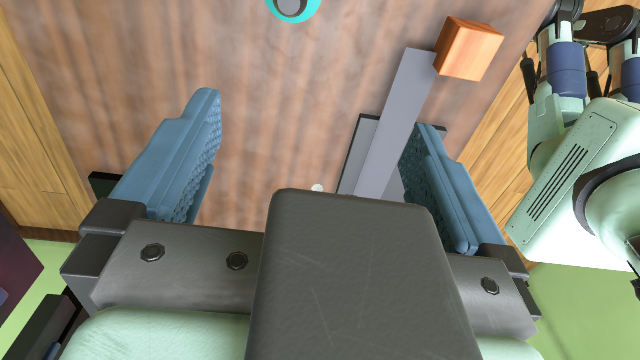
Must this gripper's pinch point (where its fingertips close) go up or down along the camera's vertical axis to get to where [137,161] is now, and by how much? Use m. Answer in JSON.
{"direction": "down", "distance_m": 0.019}

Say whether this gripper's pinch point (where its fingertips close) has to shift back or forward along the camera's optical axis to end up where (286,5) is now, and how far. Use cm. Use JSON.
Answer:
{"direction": "forward", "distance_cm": 11.2}

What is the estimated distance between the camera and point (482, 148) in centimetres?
147.5

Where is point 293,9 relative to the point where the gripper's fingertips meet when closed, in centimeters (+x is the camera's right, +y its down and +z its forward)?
(-2.2, -12.5, 11.4)

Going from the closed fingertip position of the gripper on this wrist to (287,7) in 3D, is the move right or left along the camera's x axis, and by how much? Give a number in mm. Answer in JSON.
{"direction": "left", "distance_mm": 27}

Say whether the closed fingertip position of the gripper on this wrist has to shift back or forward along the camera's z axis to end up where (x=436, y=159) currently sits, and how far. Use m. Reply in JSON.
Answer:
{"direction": "back", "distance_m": 0.025}

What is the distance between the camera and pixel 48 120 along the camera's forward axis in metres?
1.360

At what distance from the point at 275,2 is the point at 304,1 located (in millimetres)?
26

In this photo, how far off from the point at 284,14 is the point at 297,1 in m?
0.017

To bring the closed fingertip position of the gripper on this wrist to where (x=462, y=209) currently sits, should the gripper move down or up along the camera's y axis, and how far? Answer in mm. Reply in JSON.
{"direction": "down", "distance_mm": 36}

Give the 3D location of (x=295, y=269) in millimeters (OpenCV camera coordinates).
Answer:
(-4, 13, 44)

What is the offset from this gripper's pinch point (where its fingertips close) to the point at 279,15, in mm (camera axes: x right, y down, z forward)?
(-40, -144, 160)

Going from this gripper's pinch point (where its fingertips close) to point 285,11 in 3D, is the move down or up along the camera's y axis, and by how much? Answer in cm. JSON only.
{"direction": "up", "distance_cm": 12.4}

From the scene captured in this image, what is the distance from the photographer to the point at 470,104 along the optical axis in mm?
490

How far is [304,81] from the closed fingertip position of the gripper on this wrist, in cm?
33.1

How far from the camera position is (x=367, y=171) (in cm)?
56.0

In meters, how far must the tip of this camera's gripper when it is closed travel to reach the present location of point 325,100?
0.343

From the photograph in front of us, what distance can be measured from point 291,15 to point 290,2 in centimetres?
1.1

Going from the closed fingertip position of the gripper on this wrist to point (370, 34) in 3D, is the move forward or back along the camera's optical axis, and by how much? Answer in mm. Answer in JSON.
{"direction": "forward", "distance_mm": 262}

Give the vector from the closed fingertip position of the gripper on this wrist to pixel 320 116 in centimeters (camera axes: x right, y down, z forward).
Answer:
(0.2, -7.9, 34.8)
